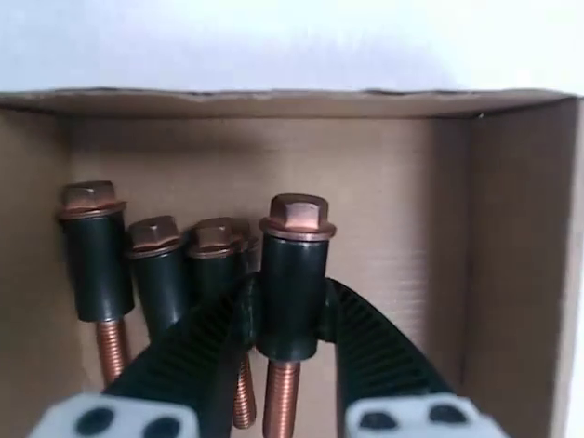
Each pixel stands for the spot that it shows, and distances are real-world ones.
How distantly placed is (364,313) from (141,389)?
0.057 meters

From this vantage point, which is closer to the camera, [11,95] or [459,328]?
[11,95]

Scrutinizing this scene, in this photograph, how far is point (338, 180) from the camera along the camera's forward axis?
0.497 ft

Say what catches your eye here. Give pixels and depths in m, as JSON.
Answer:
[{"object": "sleeved bolt", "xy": [293, 274], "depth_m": 0.117}, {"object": "cardboard box", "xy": [521, 256], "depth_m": 0.134}]

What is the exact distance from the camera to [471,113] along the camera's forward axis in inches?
5.45

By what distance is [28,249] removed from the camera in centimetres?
12.4

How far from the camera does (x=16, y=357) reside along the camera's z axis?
0.120 m

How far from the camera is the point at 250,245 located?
0.150m

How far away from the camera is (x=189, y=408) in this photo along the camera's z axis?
77 millimetres

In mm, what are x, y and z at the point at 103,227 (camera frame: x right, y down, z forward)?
(-60, 3, 136)

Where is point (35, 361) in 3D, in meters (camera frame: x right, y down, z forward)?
(-0.078, 0.043, 0.129)

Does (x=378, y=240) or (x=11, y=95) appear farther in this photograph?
(x=378, y=240)

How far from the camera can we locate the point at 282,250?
11.6 centimetres

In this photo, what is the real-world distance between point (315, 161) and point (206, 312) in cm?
6.7

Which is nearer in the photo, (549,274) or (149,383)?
(149,383)

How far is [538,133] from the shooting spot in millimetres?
123

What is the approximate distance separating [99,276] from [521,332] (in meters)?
0.139
